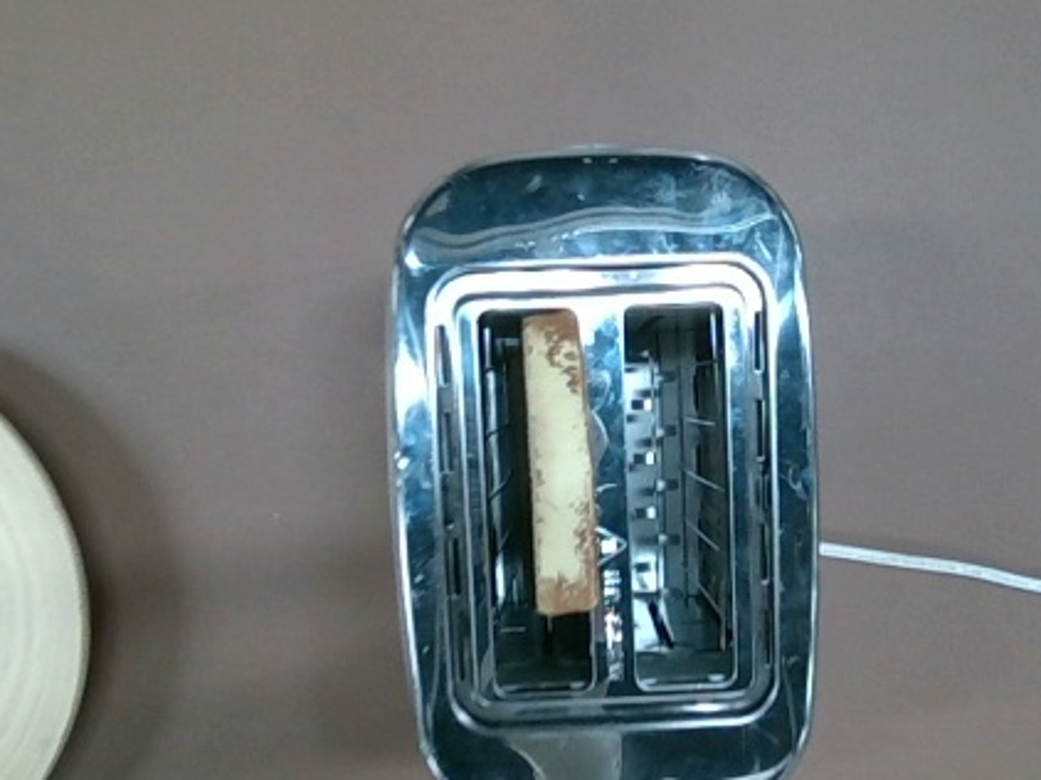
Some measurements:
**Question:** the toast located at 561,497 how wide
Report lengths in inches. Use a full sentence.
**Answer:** The toast located at 561,497 measures 0.8 in across.

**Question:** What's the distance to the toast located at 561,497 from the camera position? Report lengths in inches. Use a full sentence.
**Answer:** Relative to the camera, the toast located at 561,497 sits at a depth of 12.7 in.

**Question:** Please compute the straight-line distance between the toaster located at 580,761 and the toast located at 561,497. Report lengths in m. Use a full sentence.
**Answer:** From the toaster located at 580,761 to the toast located at 561,497 it is 0.103 m.

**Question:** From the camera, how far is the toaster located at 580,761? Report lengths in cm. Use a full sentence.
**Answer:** From the viewpoint of this photo, the toaster located at 580,761 is 35.2 cm away.

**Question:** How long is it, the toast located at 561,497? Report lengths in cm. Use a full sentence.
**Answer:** At full length, the toast located at 561,497 measures close to 10.4 cm.

